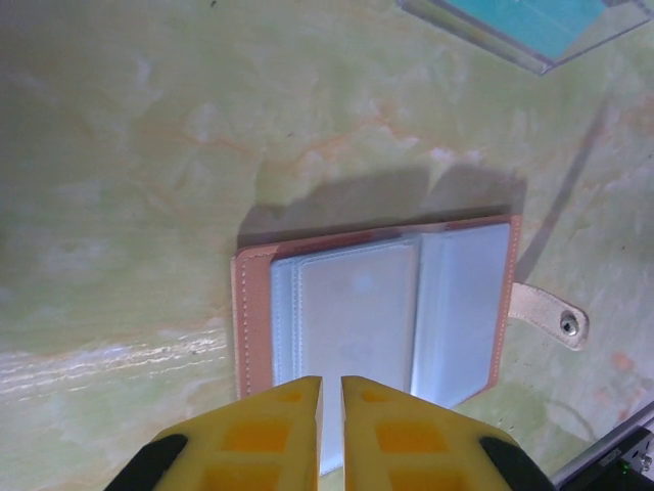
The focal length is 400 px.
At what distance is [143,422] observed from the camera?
131 mm

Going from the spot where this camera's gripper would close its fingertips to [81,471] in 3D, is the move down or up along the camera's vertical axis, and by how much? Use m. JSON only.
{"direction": "down", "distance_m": 0.040}

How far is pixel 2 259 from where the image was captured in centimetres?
10.1

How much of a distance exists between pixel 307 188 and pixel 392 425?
0.09 m

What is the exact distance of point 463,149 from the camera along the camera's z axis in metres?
0.19

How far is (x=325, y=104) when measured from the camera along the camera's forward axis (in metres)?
0.14

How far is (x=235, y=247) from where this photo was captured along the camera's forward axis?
135 mm

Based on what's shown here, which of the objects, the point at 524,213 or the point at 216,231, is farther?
the point at 524,213

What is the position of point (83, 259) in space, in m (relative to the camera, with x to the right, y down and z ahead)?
(-0.068, 0.004, 0.111)

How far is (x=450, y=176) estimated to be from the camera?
186 millimetres

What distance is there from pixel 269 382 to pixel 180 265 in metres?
0.05

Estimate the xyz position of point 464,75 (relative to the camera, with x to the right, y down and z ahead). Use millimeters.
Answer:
(61, -75, 177)

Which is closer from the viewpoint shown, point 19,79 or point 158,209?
point 19,79

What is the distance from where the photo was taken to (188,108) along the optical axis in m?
0.12

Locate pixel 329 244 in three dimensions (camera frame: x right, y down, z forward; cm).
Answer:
(0.1, 0.0, 15.0)

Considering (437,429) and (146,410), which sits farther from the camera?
(146,410)

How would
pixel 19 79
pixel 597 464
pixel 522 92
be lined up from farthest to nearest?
1. pixel 597 464
2. pixel 522 92
3. pixel 19 79

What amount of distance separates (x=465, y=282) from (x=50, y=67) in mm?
173

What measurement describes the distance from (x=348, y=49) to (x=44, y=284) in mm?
121

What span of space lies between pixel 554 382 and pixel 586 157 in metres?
0.17

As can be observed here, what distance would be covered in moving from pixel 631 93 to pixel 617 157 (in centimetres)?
4.1

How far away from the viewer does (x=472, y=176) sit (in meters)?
0.20

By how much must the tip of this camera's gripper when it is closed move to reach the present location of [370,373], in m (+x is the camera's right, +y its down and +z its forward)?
(0.017, 0.024, 0.071)

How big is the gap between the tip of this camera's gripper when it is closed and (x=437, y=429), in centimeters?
3.3

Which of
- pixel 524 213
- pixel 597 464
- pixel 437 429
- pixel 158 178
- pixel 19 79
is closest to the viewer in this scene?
pixel 437 429

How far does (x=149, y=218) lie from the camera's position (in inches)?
4.65

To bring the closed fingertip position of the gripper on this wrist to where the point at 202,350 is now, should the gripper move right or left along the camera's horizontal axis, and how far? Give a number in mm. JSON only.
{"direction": "left", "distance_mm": 44}
